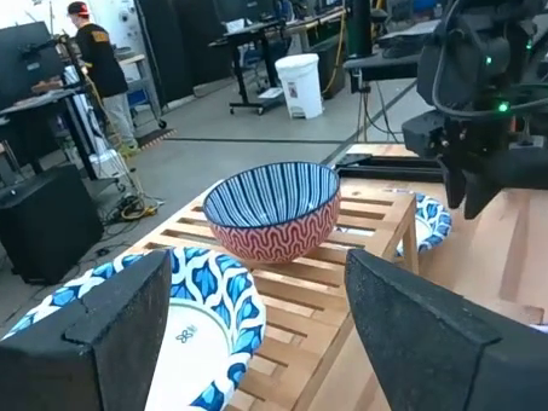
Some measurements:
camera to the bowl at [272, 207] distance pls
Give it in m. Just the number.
0.393

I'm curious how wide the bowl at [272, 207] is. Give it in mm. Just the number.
112

